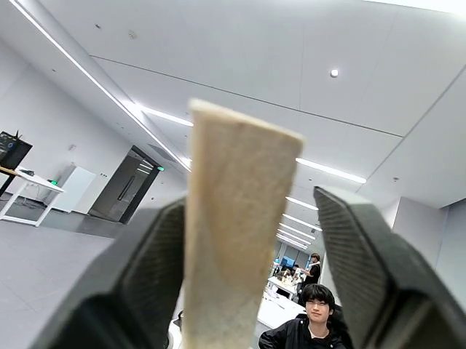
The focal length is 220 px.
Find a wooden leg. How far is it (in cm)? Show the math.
Location: (243, 169)
Edge pixels: (186, 224), (277, 227)
Span in the image = sqrt((277 - 186)^2 + (227 - 224)^2) = 91 px
Actual span: about 3.1 cm
Distance = focal length * actual span / span in the image = 220 * 3.1 / 91 = 7.5 cm
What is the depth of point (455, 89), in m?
1.55
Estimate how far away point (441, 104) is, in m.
1.69
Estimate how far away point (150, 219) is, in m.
0.07
